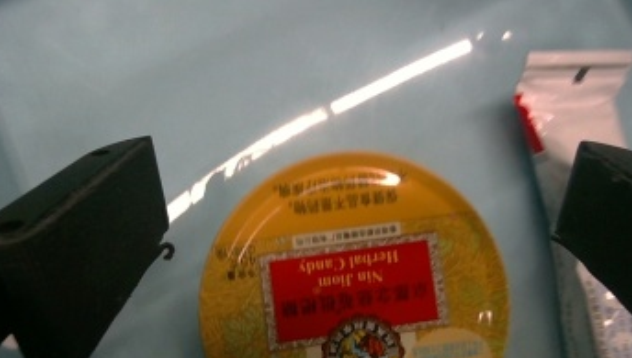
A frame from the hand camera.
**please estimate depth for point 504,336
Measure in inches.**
~3.4 inches

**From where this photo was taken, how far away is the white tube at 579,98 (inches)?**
~4.2 inches

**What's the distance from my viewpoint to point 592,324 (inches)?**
~3.8 inches

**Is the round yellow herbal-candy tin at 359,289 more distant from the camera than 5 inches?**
No

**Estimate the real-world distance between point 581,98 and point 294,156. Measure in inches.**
~3.2 inches

